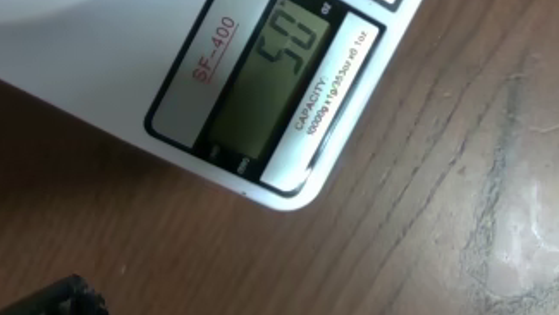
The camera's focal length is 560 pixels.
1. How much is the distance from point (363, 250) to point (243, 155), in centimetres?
about 6.1 cm
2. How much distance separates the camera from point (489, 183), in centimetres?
about 20.8 cm
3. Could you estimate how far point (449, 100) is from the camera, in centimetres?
about 20.4 cm
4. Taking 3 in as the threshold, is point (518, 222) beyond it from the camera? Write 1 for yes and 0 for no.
1
